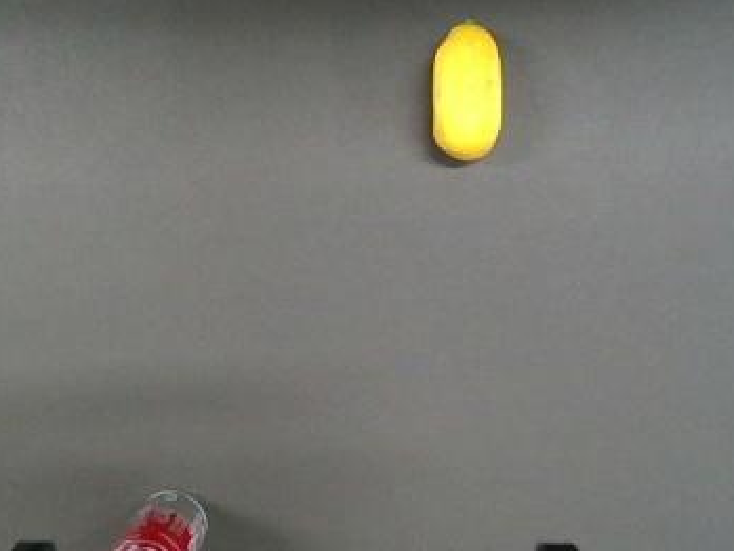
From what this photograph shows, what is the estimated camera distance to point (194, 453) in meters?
0.60

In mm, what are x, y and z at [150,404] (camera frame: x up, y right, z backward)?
(-93, -156, -596)

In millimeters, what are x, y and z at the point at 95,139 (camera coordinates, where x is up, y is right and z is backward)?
(93, -186, -568)

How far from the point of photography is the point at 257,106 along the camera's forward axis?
0.56 meters

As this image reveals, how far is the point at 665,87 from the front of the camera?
56.5 cm

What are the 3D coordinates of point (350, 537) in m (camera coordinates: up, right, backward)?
(-0.192, -0.012, -0.610)

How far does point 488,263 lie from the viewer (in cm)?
58.1

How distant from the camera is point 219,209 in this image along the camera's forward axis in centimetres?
57.5

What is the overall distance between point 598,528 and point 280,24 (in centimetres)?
42.6

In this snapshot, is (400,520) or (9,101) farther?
(400,520)

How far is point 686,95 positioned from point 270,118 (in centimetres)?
27.9

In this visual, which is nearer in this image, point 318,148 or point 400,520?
point 318,148

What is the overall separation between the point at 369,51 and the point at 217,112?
0.11 metres

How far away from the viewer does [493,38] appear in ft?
1.80

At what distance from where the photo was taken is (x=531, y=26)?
55.9 centimetres

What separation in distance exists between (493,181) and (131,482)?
1.110ft

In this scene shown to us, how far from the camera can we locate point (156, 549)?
52.4 cm

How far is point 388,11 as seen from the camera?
1.826 feet

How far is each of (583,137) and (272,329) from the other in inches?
9.86

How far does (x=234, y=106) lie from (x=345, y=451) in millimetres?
256
